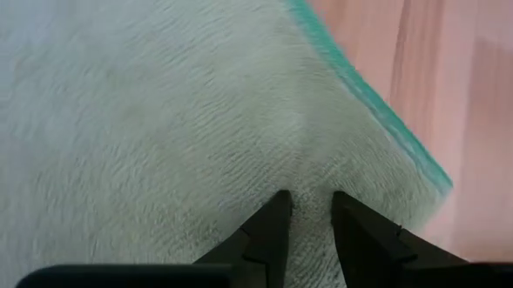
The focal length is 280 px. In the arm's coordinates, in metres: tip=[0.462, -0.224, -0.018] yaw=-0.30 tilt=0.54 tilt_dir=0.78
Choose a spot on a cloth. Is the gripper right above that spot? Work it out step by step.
Cloth: at (310, 204)
Spot straight below the gripper: (307, 208)
Gap right in the image ~ -0.005 m
Gap up in the image ~ 0.002 m
Image right, in the arm's axes = (cos(yaw), sin(yaw)) = (cos(-0.30), sin(-0.30)) = (0.955, -0.296)
Image up, in the arm's axes = (-sin(yaw), cos(yaw)) = (0.296, 0.955)
Move = gap right * image right + gap up * image up = -0.005 * (0.955, -0.296) + 0.002 * (0.296, 0.955) = (-0.004, 0.003) m
Target = tip + move = (0.462, -0.224) + (-0.004, 0.003) = (0.458, -0.221) m
Distance to move = sqrt((-0.004)**2 + 0.003**2) = 0.005 m
Lined up (within 0.02 m)? 0.005 < 0.02, so yes
